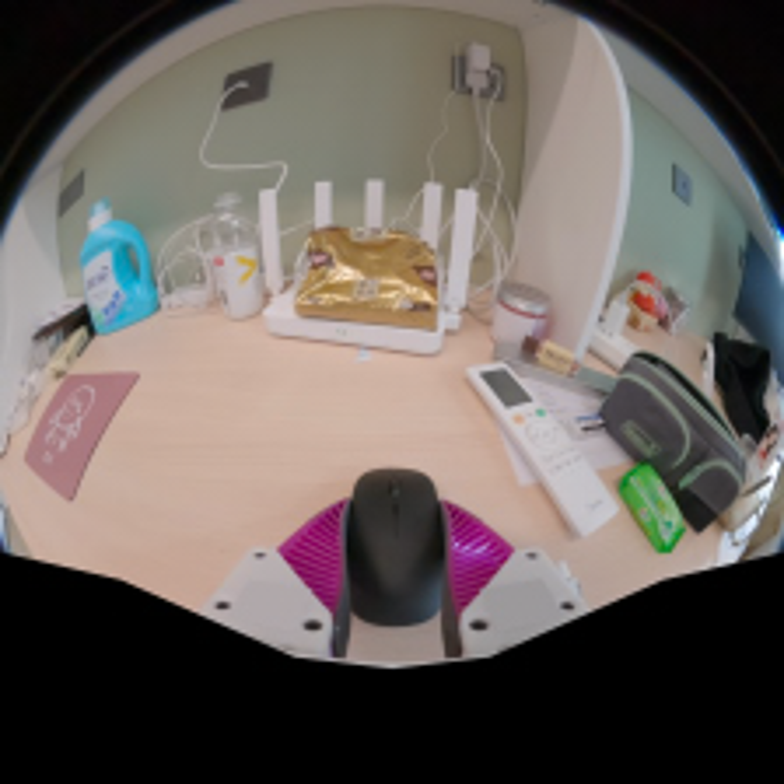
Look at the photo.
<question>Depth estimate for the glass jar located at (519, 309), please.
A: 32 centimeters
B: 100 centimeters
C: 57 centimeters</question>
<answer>A</answer>
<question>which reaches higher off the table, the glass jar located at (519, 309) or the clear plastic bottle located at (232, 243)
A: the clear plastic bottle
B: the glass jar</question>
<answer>A</answer>
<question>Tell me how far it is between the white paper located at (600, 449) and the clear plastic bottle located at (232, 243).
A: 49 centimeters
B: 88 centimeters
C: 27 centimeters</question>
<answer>A</answer>
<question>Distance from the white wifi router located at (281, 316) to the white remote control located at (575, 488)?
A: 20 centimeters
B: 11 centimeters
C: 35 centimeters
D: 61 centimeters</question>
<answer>C</answer>
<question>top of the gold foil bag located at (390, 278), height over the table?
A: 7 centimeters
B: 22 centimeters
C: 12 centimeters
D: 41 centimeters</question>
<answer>C</answer>
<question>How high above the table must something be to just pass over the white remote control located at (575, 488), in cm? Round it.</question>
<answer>2 centimeters</answer>
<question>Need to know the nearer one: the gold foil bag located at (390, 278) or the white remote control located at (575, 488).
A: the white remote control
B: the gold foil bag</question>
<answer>A</answer>
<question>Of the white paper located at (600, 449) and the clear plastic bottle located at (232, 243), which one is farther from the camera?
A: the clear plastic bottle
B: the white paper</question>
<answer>A</answer>
